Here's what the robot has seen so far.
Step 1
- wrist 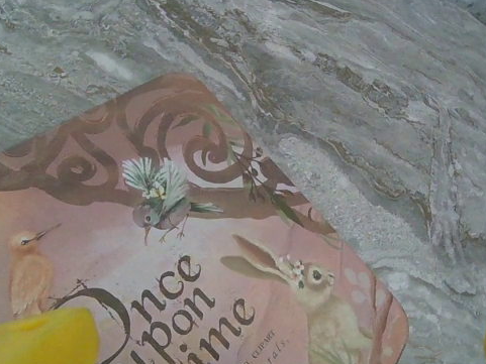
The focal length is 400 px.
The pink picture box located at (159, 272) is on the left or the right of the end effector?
left
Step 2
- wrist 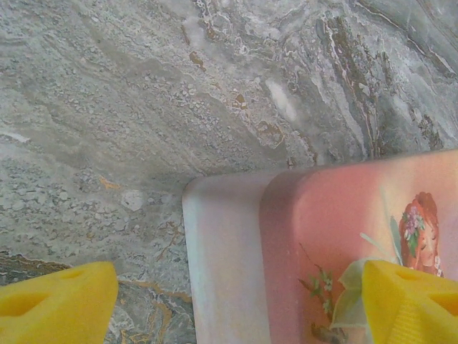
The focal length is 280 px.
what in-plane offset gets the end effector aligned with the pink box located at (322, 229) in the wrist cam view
2.6 cm to the right and 1.9 cm up
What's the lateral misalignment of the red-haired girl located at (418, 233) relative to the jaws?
7.5 cm to the right
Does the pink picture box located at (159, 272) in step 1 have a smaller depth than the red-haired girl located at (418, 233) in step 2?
nope
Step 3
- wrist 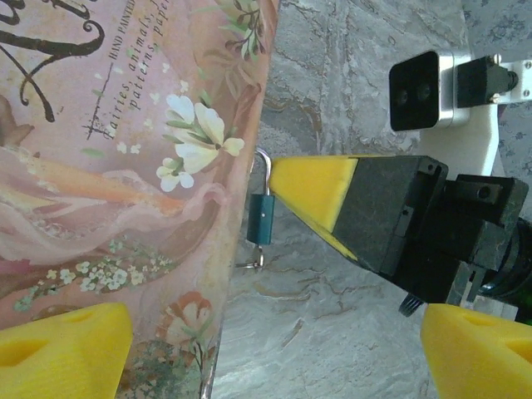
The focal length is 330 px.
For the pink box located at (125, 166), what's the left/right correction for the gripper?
4.7 cm to the left
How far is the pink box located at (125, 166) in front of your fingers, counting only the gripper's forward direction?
about 2.7 cm
